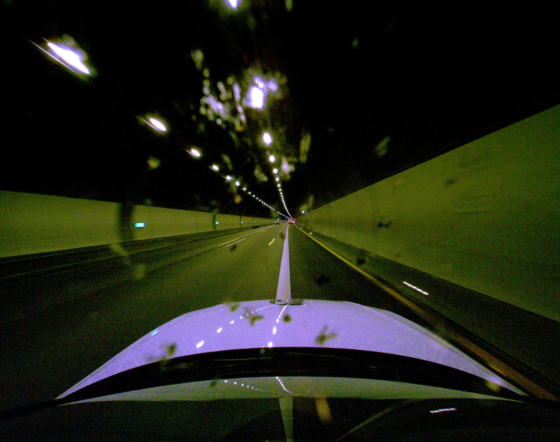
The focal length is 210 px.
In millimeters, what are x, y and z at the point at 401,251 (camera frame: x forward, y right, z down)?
(6898, 3876, 1019)

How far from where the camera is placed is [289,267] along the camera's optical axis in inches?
276

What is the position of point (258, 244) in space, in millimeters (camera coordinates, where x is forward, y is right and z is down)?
(13532, -1633, 1606)

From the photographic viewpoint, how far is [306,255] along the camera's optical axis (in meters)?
9.39

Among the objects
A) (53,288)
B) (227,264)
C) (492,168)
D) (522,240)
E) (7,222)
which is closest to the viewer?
(522,240)

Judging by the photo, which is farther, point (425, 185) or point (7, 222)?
point (7, 222)

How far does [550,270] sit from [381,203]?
580cm

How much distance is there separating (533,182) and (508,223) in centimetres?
74

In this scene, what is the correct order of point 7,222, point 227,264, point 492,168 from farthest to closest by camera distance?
point 7,222 > point 227,264 > point 492,168

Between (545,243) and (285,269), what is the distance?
5375 millimetres

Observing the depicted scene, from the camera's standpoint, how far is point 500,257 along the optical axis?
378 cm

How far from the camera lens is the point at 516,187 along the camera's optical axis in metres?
3.59

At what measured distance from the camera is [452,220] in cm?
496

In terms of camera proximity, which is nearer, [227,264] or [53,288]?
[53,288]

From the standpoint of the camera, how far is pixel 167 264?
298 inches

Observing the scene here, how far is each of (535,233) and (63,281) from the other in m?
9.89

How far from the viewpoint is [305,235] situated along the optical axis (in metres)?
22.0

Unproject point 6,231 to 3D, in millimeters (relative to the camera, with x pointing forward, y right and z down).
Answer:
(9609, -12715, 540)

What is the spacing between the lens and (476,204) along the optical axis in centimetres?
434

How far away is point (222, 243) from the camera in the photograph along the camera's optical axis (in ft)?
47.2

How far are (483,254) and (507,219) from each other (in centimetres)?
78

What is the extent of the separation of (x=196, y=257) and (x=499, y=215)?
30.3 feet

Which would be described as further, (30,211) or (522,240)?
(30,211)
